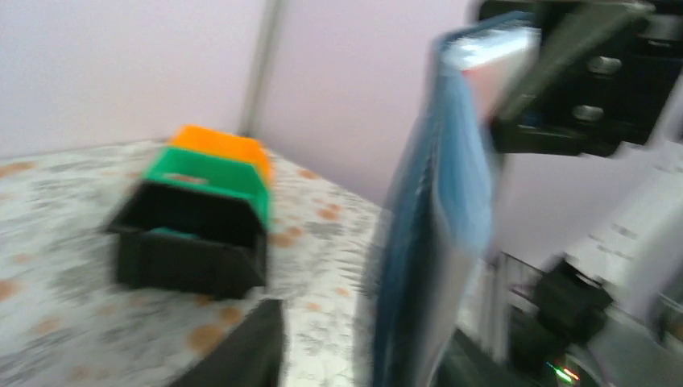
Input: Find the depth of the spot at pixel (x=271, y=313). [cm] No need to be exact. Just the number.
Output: 8
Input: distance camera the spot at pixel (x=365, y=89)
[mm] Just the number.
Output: 811
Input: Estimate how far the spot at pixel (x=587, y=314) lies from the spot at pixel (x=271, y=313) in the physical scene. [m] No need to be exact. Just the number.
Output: 0.46
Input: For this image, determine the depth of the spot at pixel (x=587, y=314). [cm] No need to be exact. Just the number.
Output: 41
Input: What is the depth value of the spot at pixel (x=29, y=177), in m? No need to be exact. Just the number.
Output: 0.49
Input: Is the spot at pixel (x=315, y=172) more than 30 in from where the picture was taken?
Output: yep
